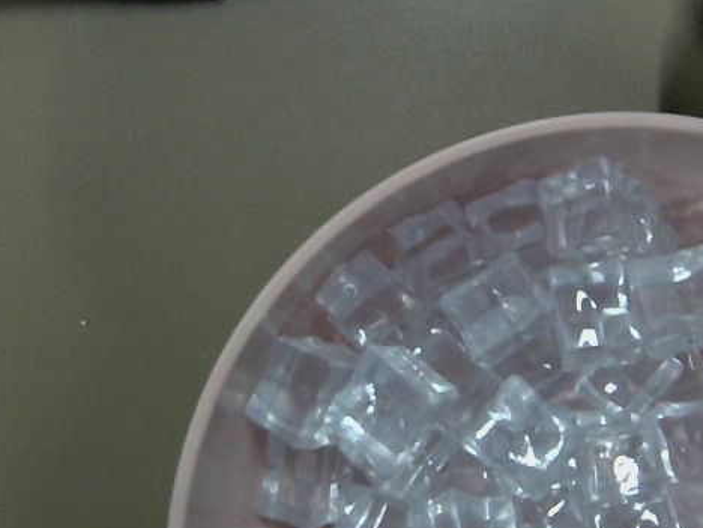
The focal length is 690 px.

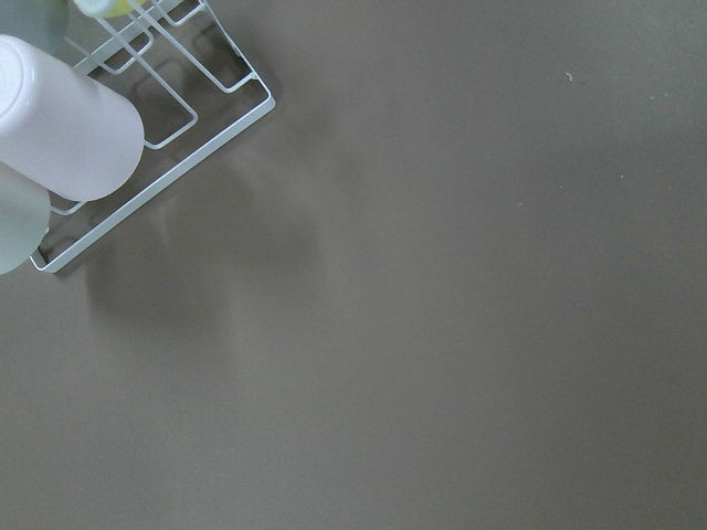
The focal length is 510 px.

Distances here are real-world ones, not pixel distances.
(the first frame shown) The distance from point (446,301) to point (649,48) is 13cm.
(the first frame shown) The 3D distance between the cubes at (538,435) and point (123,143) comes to 17cm.
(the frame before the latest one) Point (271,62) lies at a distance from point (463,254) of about 11cm.
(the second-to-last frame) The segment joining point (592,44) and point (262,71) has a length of 12cm.
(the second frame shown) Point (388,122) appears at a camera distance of 40cm.
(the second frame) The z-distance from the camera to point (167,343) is 39cm.
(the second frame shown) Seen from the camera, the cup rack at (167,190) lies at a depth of 41cm.
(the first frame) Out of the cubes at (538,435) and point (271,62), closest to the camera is the cubes at (538,435).
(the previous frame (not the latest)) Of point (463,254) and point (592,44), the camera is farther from point (592,44).
